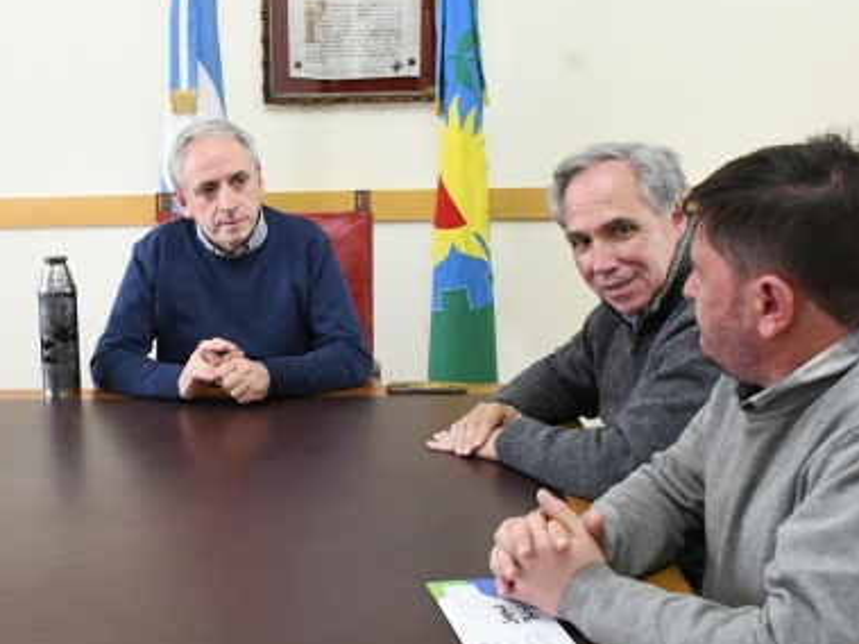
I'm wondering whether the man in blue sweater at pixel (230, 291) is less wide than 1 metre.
yes
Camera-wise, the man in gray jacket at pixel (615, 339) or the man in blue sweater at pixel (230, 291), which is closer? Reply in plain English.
Of the man in gray jacket at pixel (615, 339) and the man in blue sweater at pixel (230, 291), the one in front from the camera's view is the man in gray jacket.
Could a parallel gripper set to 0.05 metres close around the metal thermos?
no
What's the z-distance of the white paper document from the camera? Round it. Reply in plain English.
Looking through the camera, the white paper document is about 1.9 metres away.
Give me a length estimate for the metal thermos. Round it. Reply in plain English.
Along its longest axis, the metal thermos measures 0.3 metres.
